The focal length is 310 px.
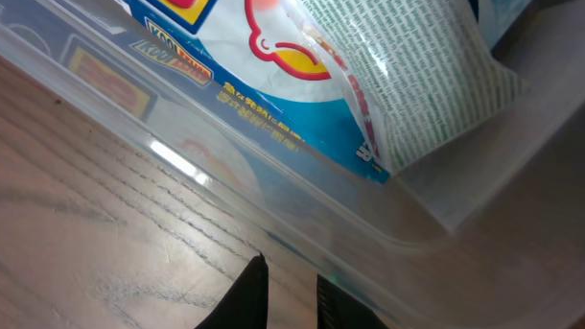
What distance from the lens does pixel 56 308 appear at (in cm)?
18.6

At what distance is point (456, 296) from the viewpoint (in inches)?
6.40

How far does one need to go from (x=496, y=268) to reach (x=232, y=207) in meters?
0.14

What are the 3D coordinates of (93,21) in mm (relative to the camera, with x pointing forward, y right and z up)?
(145, -93, 67)

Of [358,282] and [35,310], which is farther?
[35,310]

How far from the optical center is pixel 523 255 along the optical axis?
15.6 centimetres

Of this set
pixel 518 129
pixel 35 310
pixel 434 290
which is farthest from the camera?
pixel 35 310

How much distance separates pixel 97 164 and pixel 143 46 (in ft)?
0.22

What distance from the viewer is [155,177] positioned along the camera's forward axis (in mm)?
165

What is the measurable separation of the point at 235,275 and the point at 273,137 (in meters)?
0.08

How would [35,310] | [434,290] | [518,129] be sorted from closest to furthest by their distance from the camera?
[518,129], [434,290], [35,310]

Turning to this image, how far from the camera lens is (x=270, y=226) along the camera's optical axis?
16.6cm

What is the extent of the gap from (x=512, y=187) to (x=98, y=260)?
224 mm

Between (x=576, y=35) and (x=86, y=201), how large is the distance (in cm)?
25.1

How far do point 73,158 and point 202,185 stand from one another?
2.83 inches

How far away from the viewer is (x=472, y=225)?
154mm

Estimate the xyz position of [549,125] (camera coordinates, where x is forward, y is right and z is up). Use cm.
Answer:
(14.0, 11.7, 1.8)

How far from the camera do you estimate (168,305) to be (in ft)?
0.59

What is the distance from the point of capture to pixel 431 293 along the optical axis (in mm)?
163

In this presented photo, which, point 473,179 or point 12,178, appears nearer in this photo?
point 473,179

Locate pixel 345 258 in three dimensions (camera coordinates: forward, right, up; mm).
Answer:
(164, 28, -50)

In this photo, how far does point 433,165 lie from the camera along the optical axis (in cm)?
14.9
